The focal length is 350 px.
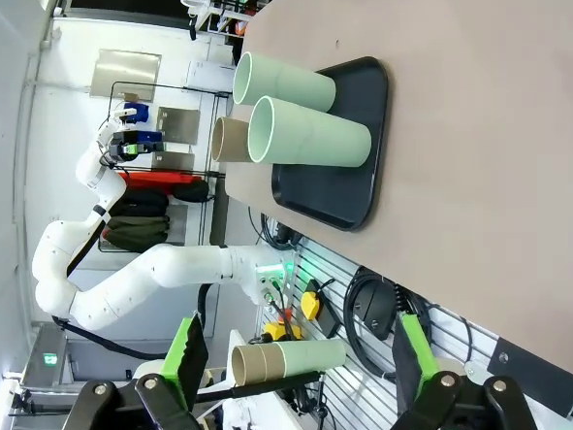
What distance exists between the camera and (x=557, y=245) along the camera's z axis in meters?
0.243

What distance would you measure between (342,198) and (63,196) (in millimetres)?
4208

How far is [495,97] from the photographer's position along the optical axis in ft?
0.990

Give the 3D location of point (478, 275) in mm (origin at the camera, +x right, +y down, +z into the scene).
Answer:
(197, 61, 320)

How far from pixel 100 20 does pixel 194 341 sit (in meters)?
4.653

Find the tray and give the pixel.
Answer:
[367, 89]

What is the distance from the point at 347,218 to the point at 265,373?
14.26 inches

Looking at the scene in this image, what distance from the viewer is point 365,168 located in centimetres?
49.9

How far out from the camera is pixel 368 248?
484mm

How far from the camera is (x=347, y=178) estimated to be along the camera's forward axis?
0.538 m

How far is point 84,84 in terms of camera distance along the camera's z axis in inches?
138.11

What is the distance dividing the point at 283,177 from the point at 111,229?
3.698m

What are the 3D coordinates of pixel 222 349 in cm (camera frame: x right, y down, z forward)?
(-84.6, 176.6, 432.4)

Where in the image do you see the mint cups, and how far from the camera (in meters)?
(309, 133), 0.435 meters

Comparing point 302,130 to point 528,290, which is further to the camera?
point 302,130

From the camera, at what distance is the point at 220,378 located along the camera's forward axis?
3.219 m

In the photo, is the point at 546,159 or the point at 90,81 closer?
the point at 546,159

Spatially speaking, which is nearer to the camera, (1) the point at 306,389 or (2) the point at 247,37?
(1) the point at 306,389

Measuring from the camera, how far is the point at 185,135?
4.178 m
